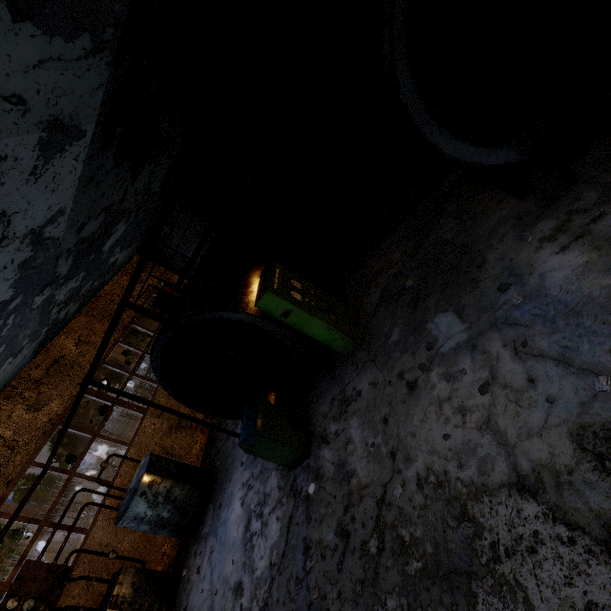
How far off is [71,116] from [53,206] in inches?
82.5

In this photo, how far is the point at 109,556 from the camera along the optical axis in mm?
8445

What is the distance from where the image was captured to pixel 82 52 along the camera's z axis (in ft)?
16.4

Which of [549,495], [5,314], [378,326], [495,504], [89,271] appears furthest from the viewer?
[89,271]

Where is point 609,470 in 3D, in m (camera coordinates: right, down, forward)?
(2.65, 1.44, 2.66)

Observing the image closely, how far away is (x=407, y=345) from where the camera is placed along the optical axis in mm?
5520

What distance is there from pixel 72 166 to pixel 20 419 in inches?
324

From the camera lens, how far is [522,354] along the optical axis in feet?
12.3

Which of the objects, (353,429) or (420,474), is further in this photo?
(353,429)

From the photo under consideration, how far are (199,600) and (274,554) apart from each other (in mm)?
3333

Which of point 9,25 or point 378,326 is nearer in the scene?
point 9,25

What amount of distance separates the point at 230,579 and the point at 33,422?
8023 millimetres

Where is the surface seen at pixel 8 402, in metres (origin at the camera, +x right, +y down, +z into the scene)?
(-9.42, 3.07, 9.68)

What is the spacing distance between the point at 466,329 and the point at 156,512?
9568 millimetres

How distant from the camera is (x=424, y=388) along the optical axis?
4742 millimetres

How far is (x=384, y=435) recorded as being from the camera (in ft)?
16.2

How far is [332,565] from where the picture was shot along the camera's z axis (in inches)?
180

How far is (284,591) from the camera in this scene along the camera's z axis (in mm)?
5121

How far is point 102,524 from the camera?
29.7 feet

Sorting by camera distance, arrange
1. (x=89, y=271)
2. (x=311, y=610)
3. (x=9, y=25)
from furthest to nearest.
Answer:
(x=89, y=271) > (x=311, y=610) > (x=9, y=25)

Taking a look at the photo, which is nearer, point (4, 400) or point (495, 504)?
point (495, 504)

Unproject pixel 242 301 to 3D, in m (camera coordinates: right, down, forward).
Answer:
(-1.32, -0.09, 6.36)

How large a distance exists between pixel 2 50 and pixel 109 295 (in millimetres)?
12747
